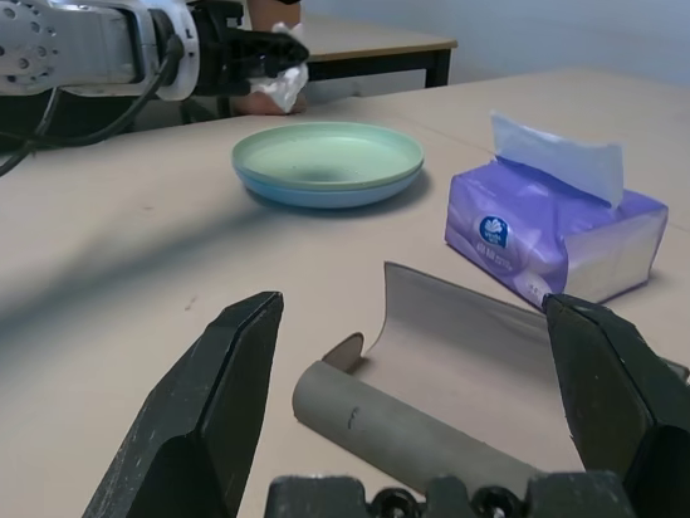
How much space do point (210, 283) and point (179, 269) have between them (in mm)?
31

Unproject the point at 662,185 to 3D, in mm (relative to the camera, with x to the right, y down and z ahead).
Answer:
(336, -78, 509)

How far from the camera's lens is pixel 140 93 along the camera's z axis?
32.7cm

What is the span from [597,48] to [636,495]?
5.472 ft

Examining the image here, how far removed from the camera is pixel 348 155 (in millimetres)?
545

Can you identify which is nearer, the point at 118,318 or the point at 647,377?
the point at 647,377

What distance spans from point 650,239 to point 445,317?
0.551 ft

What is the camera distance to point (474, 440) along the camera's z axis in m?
0.201

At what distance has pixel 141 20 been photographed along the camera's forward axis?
0.989 ft

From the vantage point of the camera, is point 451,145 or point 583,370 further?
point 451,145

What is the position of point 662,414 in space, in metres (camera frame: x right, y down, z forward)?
(0.050, 0.025, 0.075)

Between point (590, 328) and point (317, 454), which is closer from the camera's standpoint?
point (590, 328)

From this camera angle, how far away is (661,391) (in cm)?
8.0

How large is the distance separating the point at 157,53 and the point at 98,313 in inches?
6.61

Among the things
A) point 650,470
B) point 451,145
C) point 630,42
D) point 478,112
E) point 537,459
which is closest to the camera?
point 650,470

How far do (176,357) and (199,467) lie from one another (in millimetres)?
212

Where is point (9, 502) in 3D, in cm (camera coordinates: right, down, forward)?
(-13.6, 9.9, 20.1)

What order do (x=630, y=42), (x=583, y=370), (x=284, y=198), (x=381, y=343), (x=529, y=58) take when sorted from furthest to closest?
(x=529, y=58)
(x=630, y=42)
(x=284, y=198)
(x=381, y=343)
(x=583, y=370)

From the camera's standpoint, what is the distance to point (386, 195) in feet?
1.453

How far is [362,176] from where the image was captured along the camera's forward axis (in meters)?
0.502

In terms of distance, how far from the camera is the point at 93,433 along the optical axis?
232 mm

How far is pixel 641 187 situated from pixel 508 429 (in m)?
0.385

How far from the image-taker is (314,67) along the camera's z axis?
1249 mm
